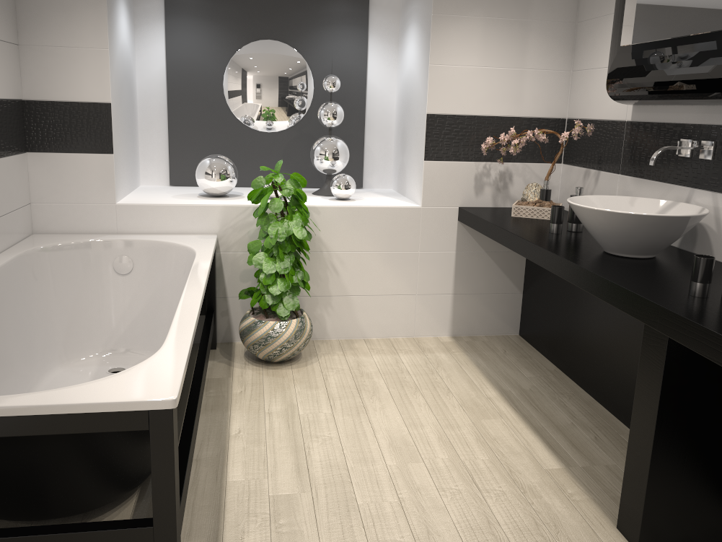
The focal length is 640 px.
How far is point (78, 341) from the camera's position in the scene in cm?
346

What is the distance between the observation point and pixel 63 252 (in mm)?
3377

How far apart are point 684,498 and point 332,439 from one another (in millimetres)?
1374

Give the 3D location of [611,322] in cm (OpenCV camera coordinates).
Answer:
(123, 25, 315)

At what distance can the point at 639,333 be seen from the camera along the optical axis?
2.93 m

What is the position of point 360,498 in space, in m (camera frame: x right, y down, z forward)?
(0.00, 0.85, 2.42)

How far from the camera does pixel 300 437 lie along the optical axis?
9.30 feet

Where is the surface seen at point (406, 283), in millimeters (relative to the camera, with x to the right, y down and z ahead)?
(285, 76, 4012)

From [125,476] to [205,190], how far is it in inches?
83.7

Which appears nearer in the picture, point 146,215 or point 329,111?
point 146,215

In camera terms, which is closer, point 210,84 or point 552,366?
point 552,366

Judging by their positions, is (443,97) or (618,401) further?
(443,97)

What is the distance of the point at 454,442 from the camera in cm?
284

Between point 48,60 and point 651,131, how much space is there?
3121 mm

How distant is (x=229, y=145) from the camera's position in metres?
4.42

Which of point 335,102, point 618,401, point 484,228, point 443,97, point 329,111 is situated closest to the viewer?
point 618,401

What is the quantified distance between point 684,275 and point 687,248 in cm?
53

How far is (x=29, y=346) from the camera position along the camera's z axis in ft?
10.2

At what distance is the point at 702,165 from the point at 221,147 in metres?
2.97

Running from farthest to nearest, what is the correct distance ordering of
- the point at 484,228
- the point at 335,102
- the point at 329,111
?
the point at 335,102 → the point at 329,111 → the point at 484,228

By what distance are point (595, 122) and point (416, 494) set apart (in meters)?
2.33

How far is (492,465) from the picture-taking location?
2.67 metres

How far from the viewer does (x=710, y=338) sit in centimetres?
180
